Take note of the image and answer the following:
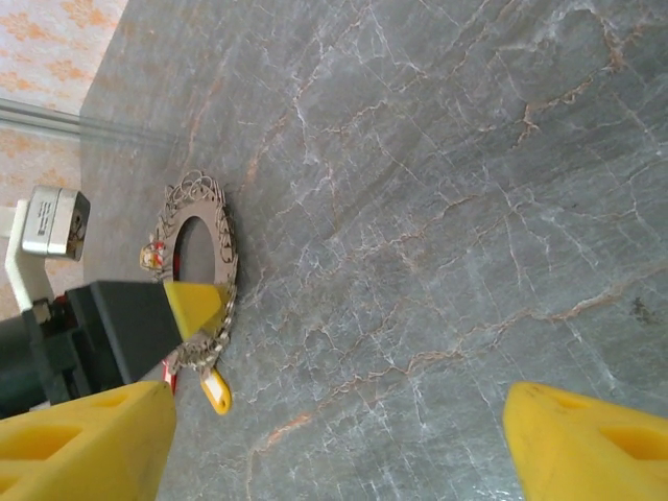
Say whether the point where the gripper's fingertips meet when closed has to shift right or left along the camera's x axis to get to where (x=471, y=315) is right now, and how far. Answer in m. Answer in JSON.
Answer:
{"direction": "right", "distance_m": 0.053}

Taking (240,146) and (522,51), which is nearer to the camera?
(522,51)

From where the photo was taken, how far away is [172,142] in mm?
400

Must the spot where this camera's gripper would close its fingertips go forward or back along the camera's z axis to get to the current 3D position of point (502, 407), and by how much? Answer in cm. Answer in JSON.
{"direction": "forward", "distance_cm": 6.0}

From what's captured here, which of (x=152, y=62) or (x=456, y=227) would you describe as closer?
(x=456, y=227)

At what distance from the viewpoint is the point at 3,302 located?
2.165 feet

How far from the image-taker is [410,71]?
18.9cm

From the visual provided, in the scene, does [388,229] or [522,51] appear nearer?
[522,51]

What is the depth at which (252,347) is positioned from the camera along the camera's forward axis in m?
0.283

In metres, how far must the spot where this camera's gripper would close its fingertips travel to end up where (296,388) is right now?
0.161

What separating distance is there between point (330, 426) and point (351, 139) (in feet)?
0.511

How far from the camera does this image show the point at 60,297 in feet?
0.770

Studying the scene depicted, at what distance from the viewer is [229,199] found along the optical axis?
0.312 m

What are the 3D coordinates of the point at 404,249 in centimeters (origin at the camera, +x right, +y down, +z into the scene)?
(3.1, 0.1, 18.9)

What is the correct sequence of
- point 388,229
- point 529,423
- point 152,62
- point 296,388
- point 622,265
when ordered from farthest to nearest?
point 152,62 → point 296,388 → point 388,229 → point 622,265 → point 529,423

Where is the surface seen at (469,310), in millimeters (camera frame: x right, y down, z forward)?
(53, 26, 164)

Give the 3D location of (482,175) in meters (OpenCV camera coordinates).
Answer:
(0.057, -0.028, 0.161)

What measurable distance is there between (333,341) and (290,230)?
0.244 ft

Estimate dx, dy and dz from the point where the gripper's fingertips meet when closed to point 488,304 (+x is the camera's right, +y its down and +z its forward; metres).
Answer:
(0.058, -0.013, 0.064)

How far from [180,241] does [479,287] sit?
0.291 metres

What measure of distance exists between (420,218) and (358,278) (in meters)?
0.047

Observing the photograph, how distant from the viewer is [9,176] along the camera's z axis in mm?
706

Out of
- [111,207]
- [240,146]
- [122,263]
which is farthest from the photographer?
[111,207]

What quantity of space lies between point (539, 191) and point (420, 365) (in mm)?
88

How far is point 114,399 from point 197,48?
362 mm

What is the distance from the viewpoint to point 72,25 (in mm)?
576

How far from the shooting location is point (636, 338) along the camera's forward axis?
12.3 cm
